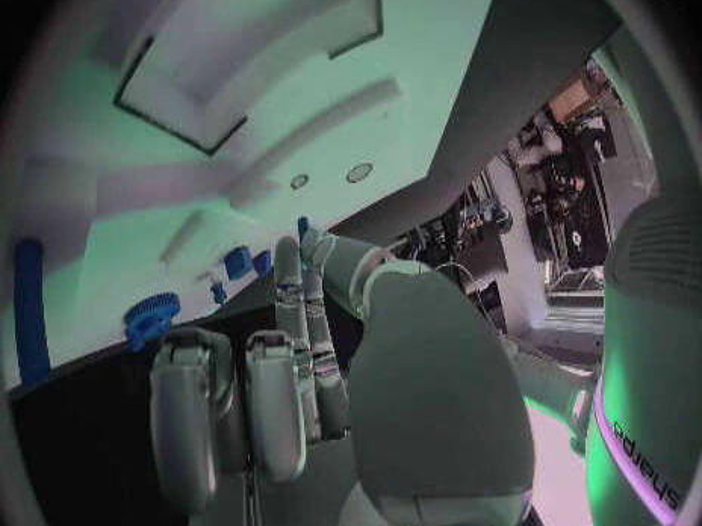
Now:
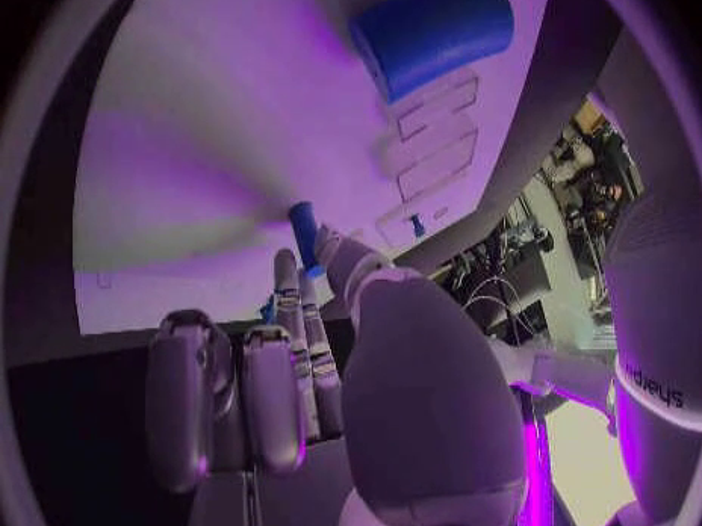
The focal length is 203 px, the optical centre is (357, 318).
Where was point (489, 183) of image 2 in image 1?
[449, 136]
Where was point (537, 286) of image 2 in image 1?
[494, 267]
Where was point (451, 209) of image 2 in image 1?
[384, 169]
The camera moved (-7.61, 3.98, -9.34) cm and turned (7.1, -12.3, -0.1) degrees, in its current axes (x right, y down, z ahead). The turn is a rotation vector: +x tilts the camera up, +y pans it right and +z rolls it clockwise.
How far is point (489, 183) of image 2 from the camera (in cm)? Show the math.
Match in image 1: (449, 136)
Lens distortion: too large to triangulate
Estimated depth ≈ 24.3 cm
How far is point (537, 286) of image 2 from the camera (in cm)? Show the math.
Match in image 1: (494, 267)
Lens distortion: too large to triangulate
Estimated depth ≈ 117.6 cm
